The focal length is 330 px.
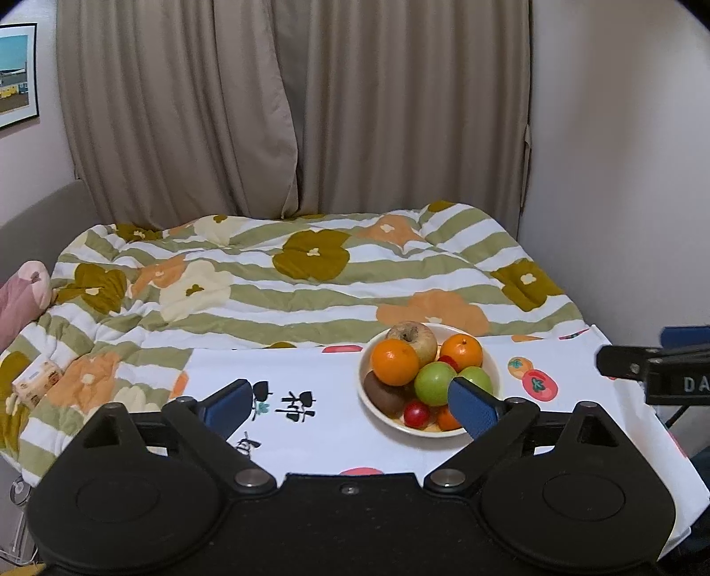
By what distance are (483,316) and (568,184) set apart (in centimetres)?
72.3

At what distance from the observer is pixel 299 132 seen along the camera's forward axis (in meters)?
1.163

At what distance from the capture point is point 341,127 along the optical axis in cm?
120.2

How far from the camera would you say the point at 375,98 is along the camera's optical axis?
1.157 m

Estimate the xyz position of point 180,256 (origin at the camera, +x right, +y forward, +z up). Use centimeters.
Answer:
(-62.9, 110.9, 19.2)

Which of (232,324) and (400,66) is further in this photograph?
(400,66)

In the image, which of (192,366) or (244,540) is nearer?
(244,540)

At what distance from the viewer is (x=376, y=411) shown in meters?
0.372

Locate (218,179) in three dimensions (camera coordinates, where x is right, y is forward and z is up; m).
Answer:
(-0.575, 1.292, 0.562)

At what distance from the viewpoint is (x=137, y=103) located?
1.028 m

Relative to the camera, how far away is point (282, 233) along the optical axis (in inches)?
46.71

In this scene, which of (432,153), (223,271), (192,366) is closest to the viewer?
(192,366)

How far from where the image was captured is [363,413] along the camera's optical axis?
0.413m

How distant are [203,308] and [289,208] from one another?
600 millimetres

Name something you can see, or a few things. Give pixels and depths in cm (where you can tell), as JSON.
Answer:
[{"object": "small packet", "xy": [37, 382]}, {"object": "cream bowl", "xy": [364, 367]}, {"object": "brown kiwi", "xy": [384, 394], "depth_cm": 39.0}, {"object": "russet apple", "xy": [413, 339]}, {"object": "white printed cloth", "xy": [310, 380], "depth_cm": 46.1}, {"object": "striped floral quilt", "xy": [289, 283], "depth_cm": 99.1}]

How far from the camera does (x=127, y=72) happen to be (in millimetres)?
918

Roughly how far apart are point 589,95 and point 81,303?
185.0 cm

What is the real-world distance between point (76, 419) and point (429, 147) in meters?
1.565
